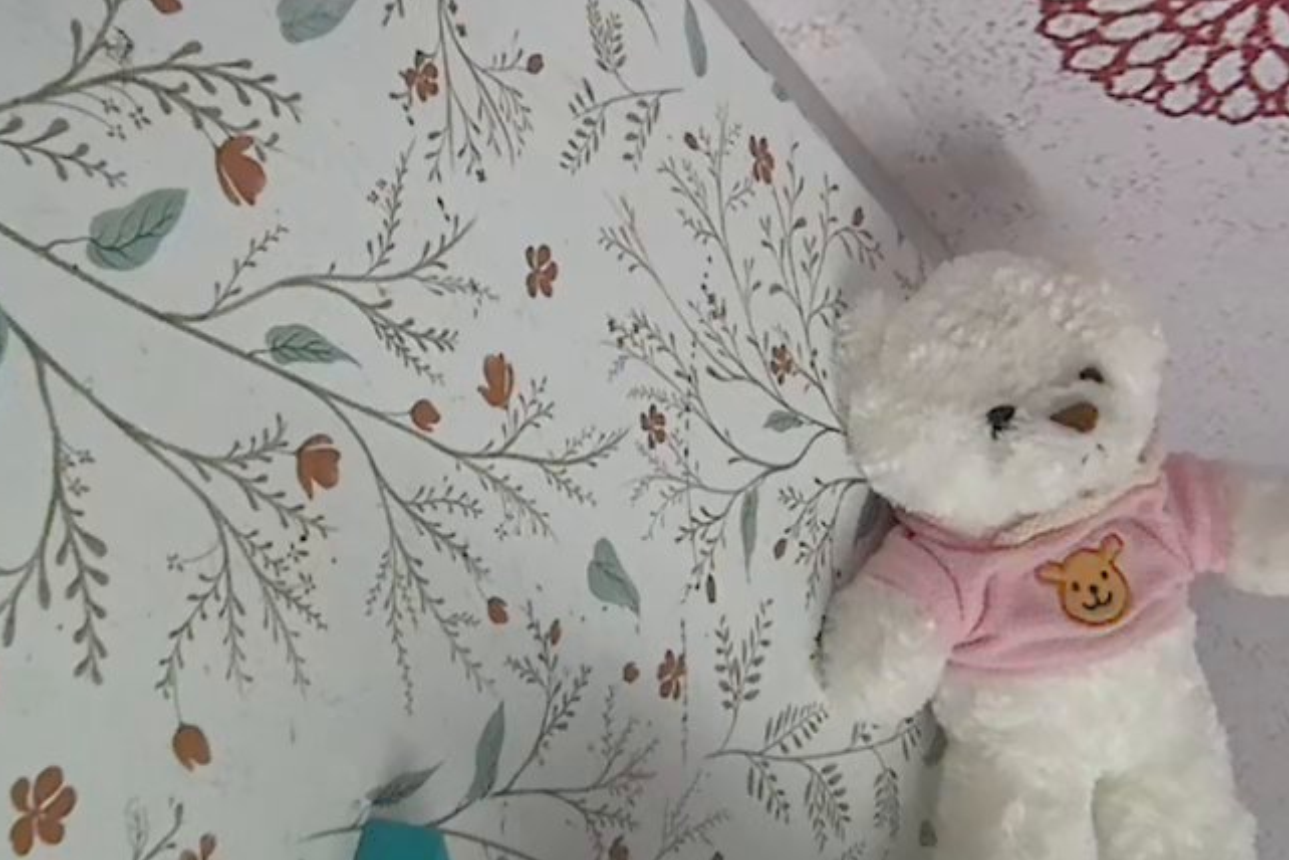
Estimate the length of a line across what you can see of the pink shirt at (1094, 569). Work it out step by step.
Physical span ≈ 13.4 cm
Opposite edges: (923, 608), (1228, 539)
Span in pixels = √((1228 - 923)² + (608 - 539)²) = 313 px
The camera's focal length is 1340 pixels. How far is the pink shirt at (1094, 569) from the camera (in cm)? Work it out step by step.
Distance = focal length × physical span / span in pixels = 1340 × 13.4 / 313 = 57.4 cm
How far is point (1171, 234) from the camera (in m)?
0.668
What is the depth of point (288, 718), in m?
0.348
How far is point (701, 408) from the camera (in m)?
0.496
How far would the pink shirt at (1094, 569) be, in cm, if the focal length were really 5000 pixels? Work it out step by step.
Distance = focal length × physical span / span in pixels = 5000 × 13.4 / 313 = 214.1 cm
